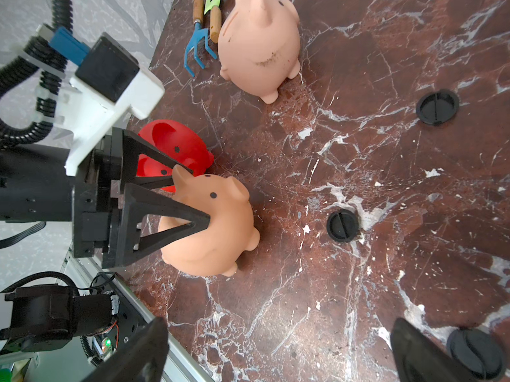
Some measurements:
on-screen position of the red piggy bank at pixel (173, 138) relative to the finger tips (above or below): above
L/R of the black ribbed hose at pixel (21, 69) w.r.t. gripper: left
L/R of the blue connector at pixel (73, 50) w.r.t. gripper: left
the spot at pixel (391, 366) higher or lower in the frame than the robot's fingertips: lower
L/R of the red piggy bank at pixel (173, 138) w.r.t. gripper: left
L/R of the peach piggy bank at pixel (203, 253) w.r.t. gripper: left
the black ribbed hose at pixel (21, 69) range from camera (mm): 135
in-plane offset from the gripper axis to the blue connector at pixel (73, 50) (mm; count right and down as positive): -126, -104
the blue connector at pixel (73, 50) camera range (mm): 136
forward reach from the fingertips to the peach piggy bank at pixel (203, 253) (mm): 125
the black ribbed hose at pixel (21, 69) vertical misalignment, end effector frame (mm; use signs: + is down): -94
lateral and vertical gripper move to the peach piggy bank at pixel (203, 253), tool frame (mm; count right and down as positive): -80, 66
